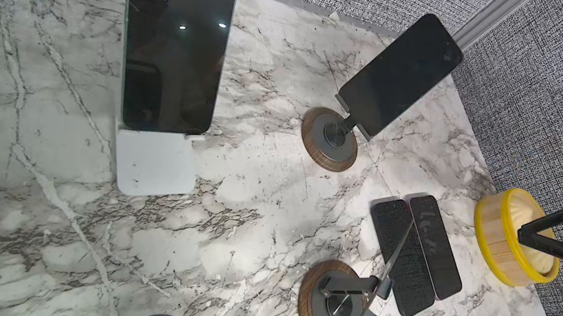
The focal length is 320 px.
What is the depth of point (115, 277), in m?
0.259
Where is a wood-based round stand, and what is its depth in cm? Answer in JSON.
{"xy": [335, 158], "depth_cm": 43.3}
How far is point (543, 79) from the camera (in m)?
0.665
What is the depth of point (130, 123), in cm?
25.5
